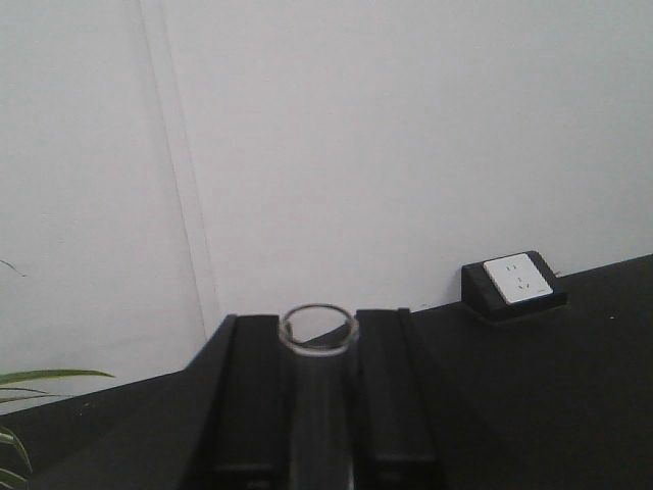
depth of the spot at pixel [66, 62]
about 61.0 centimetres
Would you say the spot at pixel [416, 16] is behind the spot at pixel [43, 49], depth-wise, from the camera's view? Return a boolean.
true
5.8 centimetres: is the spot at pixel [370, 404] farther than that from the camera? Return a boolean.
true
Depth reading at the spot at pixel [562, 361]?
about 70.2 centimetres
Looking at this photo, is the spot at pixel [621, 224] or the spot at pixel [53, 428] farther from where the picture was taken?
the spot at pixel [621, 224]
